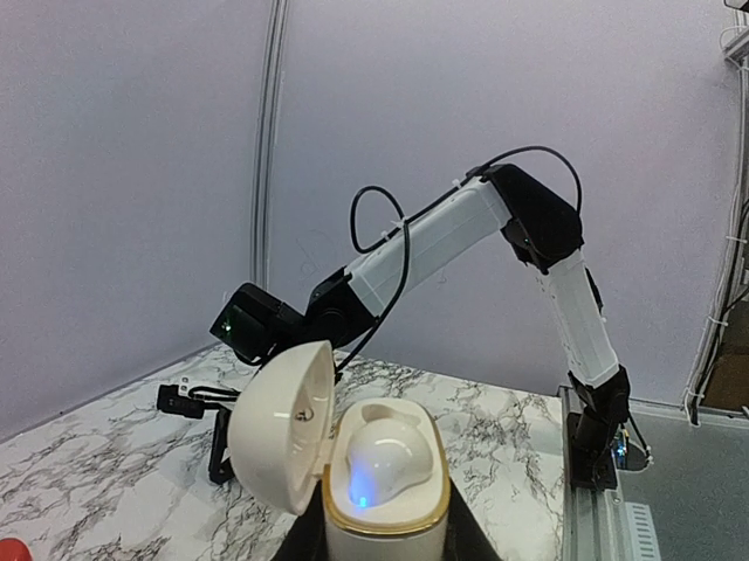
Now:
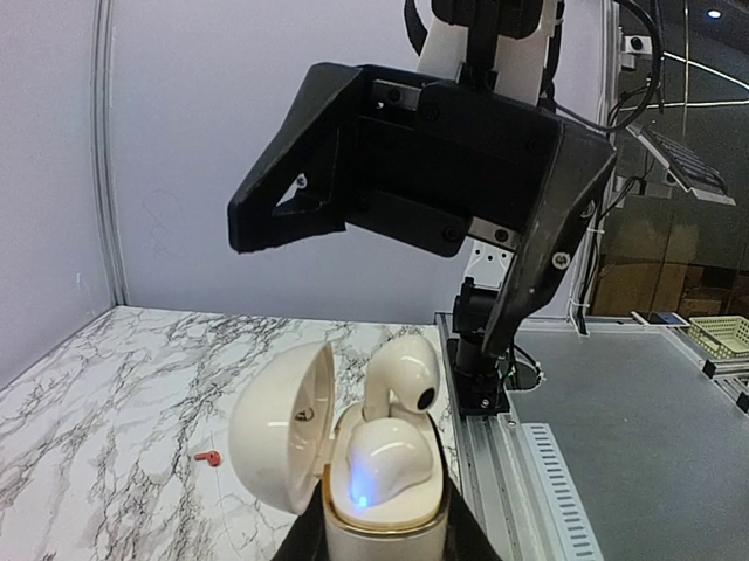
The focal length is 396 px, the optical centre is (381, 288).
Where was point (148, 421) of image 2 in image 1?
hidden
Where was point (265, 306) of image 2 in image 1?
[400, 355]
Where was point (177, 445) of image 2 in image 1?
hidden
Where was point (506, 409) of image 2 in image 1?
[613, 486]
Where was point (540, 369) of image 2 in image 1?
[649, 453]
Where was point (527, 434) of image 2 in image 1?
[628, 512]
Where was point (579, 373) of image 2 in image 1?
[685, 462]
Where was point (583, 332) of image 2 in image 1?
[694, 422]
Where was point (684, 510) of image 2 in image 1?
out of view
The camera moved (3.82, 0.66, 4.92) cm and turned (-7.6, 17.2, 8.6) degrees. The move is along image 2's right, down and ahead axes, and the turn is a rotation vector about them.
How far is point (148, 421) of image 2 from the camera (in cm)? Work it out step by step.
Same point in image 1: hidden, so can't triangulate
Depth by eye ≈ 43.0 cm
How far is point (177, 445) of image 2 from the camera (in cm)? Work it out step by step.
Same point in image 1: hidden, so can't triangulate
Depth by eye ≈ 39.8 cm
